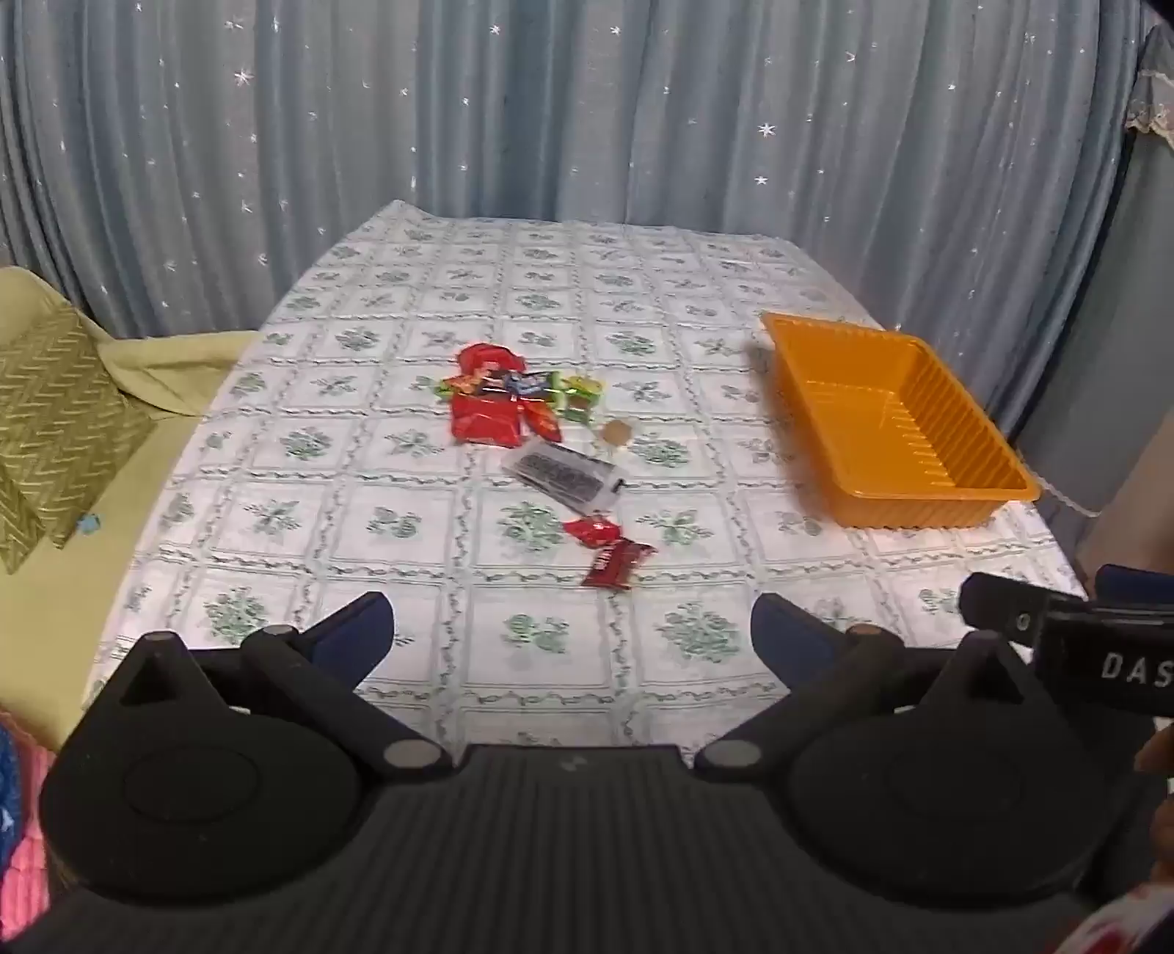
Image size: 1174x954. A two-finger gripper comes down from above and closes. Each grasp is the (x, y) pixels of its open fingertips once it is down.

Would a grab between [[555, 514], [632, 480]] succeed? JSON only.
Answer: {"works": true}

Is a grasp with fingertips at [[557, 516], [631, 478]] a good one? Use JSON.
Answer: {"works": true}

